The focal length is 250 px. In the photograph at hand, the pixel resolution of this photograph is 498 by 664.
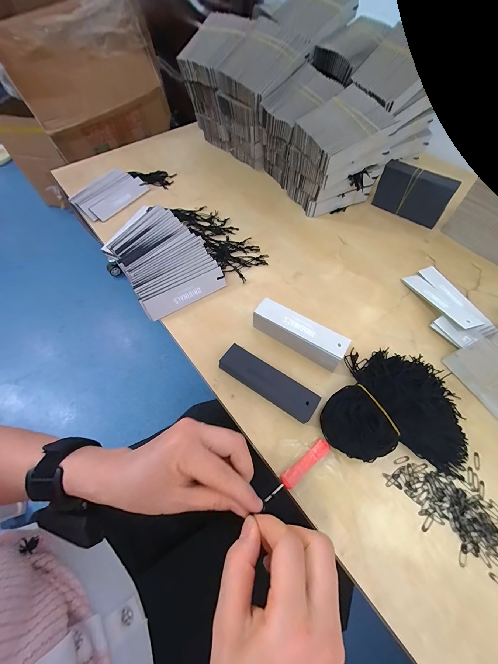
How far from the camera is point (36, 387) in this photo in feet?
3.539

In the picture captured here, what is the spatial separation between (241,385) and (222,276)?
0.177 metres

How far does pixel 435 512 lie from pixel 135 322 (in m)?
1.324

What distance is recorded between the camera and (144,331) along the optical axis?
4.048 feet

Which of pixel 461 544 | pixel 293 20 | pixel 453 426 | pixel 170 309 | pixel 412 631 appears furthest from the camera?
pixel 293 20

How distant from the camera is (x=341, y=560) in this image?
235 mm

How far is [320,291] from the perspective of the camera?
40.7cm

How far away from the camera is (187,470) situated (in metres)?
0.199

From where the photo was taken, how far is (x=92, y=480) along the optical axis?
8.58 inches

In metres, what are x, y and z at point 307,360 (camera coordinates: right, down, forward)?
(0.081, 0.040, 0.348)

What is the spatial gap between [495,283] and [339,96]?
40.1 cm

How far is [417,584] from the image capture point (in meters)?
0.225

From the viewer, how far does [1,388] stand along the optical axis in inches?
42.29

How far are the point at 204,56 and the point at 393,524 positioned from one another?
29.50 inches

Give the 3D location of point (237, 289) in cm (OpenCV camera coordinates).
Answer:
(-1.8, -6.9, 40.4)

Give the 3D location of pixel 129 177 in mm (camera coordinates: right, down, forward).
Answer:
(-250, -321, 522)

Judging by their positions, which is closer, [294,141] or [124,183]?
[294,141]

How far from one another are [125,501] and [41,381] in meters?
1.197

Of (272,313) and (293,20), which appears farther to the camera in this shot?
(293,20)

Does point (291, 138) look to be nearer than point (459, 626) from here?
No

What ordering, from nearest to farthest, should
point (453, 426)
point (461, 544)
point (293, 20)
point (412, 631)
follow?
point (412, 631), point (461, 544), point (453, 426), point (293, 20)

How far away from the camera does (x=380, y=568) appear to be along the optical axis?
23.1 cm

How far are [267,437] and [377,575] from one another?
0.152 metres
